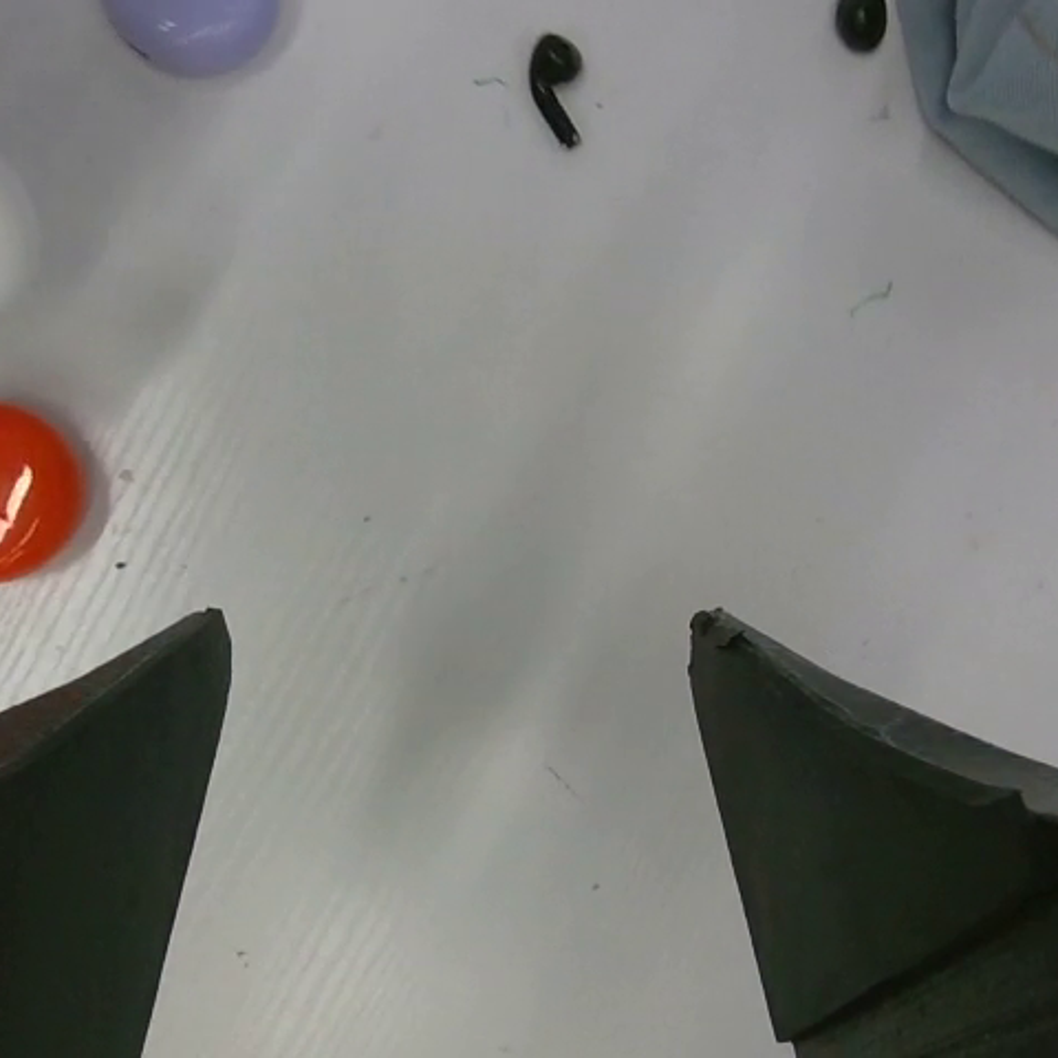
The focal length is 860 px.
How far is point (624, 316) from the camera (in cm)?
25.9
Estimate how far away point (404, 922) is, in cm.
25.0
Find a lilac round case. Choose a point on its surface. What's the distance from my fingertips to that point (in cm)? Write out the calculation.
Where the fingertips would meet: pixel (458, 629), depth ≈ 14.9 cm
Lilac round case: pixel (188, 38), depth ≈ 23.3 cm
Ahead = object depth − fingertip depth = 23.3 − 14.9 = 8.4 cm
Right of the fingertips ≈ -7.5 cm
Down from the fingertips ≈ -15.2 cm
Total distance = √(ahead² + right² + down²) = √(8.4² + (-7.5)² + (-15.2)²) = 18.9 cm
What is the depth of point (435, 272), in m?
0.25
